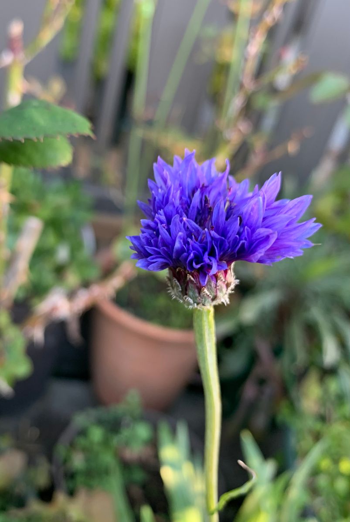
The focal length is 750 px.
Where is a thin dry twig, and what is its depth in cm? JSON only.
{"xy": [74, 302], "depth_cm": 52.4}
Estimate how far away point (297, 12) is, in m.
0.699
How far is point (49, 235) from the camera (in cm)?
58.8
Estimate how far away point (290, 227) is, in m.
0.332
